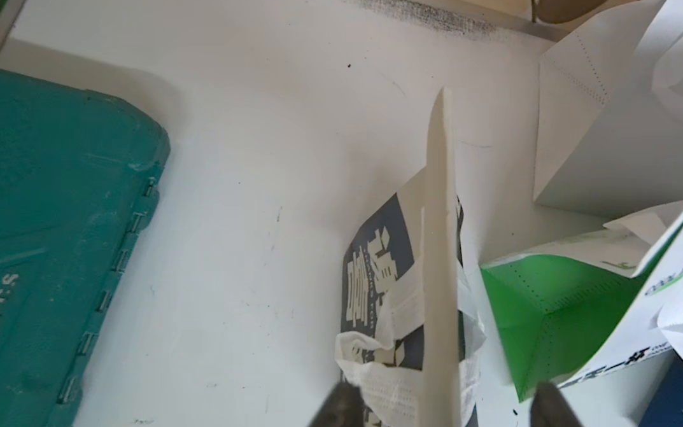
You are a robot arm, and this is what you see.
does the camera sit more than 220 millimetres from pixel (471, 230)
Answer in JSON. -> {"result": true}
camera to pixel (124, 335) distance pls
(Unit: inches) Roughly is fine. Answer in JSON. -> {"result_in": 14}
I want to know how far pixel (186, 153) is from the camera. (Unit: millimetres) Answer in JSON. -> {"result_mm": 383}
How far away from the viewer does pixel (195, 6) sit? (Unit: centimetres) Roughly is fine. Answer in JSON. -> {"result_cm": 41}
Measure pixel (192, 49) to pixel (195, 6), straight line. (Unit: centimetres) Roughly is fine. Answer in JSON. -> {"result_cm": 4}
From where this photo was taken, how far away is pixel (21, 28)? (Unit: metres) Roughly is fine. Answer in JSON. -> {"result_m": 0.40}
